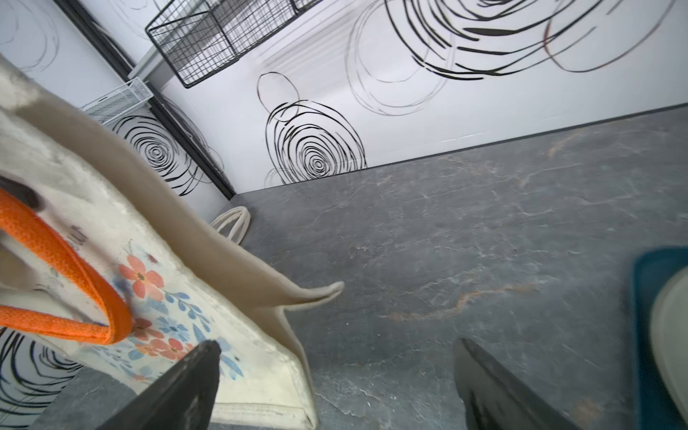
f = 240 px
Operator: Left or right: which direction should I push the canvas bag near 120,211 to widen its gap from the photo's centre line?
[A] right
[B] left
Robot: B
Operator: To push the canvas bag near 120,211 off the farther of the photo's left and right edges, which side of it do I poke, left or right?
[A] left
[B] right
Robot: A
